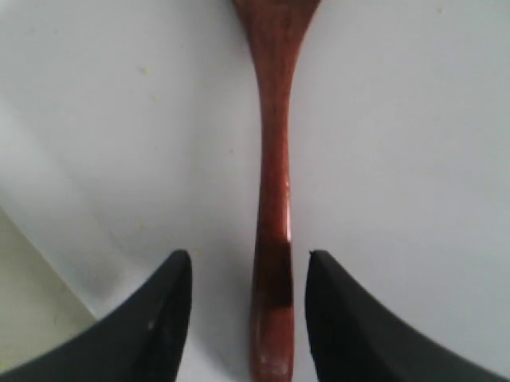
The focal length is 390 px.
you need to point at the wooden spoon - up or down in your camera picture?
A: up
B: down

A

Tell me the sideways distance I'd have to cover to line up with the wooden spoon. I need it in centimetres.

0.7 centimetres right.

